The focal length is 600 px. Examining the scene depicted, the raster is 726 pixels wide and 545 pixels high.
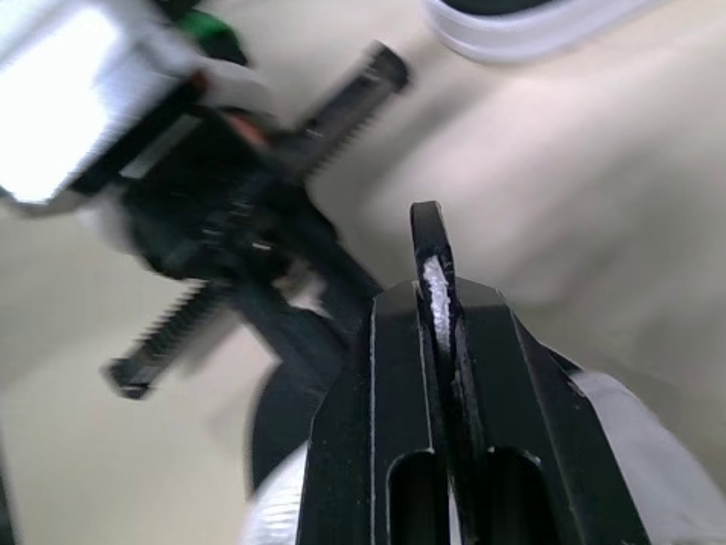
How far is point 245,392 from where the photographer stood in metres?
0.203

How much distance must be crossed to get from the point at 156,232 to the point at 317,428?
9.0cm

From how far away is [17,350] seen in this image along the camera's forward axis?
0.836 ft

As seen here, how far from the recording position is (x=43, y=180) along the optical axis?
0.108 m

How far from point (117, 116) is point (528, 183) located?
0.135 meters

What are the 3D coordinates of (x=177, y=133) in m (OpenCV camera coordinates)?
(-0.043, -0.033, 0.141)

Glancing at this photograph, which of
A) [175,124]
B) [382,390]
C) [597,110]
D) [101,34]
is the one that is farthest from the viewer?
[597,110]

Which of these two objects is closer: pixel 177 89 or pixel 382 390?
pixel 382 390

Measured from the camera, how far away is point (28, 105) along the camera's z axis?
0.107 metres

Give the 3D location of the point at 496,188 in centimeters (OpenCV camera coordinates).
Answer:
(4.6, -2.9, 20.1)

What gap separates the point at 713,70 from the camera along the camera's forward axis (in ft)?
0.619

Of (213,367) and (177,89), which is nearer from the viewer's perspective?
(177,89)

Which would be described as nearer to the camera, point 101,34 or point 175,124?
point 101,34

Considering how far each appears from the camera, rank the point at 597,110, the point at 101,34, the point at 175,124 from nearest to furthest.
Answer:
the point at 101,34, the point at 175,124, the point at 597,110

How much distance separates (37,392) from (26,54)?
175 millimetres

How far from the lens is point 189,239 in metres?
0.143

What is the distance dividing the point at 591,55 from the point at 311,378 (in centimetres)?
15.3

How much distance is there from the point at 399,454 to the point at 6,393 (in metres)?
0.238

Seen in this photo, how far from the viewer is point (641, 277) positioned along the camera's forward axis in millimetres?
172

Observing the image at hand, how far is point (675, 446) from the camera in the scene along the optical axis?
8.7cm

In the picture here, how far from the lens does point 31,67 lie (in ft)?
0.349

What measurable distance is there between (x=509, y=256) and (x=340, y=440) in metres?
0.134

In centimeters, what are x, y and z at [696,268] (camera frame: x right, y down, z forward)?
(9.7, -0.1, 16.7)
